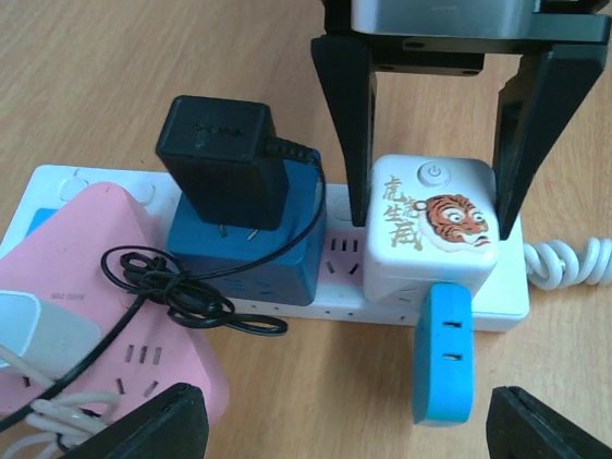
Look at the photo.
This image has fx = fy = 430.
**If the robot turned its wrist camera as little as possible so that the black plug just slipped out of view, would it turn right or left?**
Right

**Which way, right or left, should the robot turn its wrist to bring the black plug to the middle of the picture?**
Left

